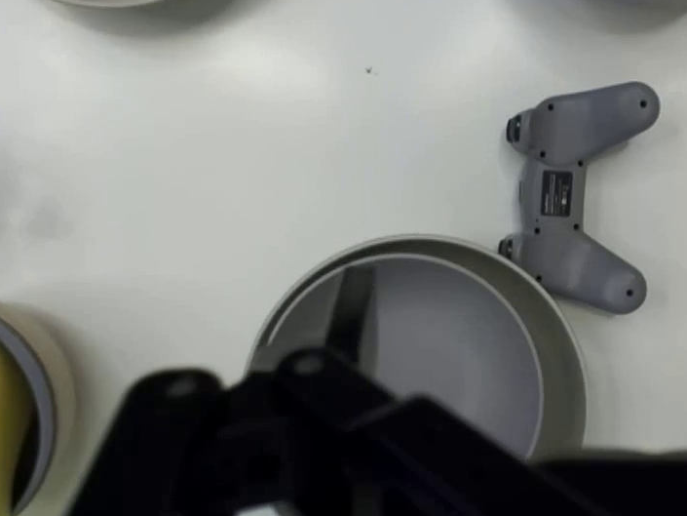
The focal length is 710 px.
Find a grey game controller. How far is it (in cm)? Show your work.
Position in the image: (584, 122)
Endpoints: (570, 297), (584, 92)
Apparent size = √((584 - 570)² + (297 - 92)²) = 205 px
Real size ≈ 13.3 cm
Depth = focal length × real size / apparent size = 710 × 13.3 / 205 = 46.1 cm
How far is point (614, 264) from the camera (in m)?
0.46
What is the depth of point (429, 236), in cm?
44.2
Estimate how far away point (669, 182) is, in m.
0.50
